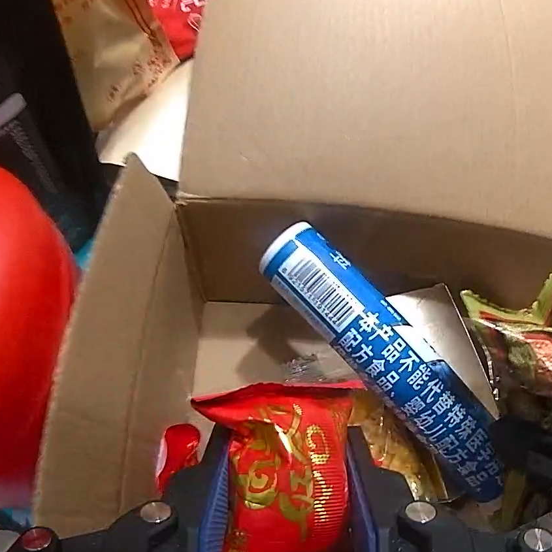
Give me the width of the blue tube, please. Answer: around 2.7 centimeters
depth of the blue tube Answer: around 13.7 centimeters
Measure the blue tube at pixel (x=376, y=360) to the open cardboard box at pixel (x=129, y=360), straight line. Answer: around 8.3 centimeters
